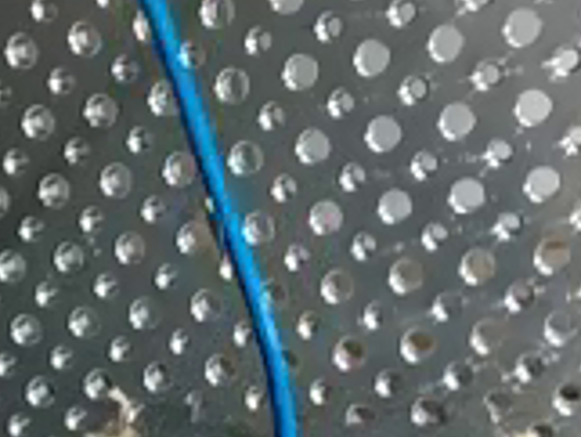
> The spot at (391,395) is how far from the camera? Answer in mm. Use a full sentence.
The depth of the spot at (391,395) is 310 millimetres.
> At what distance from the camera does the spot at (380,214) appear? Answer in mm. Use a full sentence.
From the lens, the spot at (380,214) is about 303 millimetres away.
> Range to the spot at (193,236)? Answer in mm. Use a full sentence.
From the viewpoint of this photo, the spot at (193,236) is 319 millimetres away.
